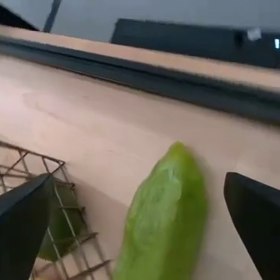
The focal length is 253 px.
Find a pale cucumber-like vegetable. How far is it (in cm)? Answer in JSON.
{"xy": [166, 214], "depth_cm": 16.2}
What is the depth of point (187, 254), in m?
0.161
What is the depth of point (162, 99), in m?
0.230
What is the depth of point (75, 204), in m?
0.253
